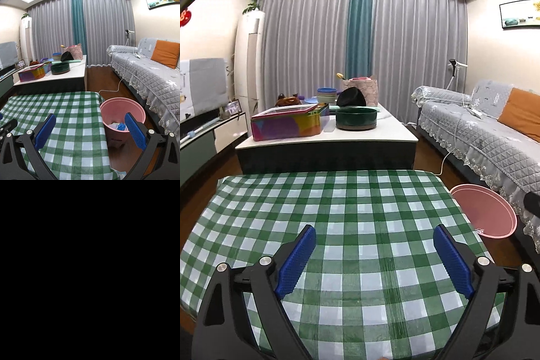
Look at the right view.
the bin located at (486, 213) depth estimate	49 cm
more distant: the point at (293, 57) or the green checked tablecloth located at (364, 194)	the point at (293, 57)
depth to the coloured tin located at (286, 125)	46 cm
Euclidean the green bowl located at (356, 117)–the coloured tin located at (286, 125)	22 cm
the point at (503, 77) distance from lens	107 cm
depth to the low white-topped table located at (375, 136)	49 cm
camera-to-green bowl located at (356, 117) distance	51 cm
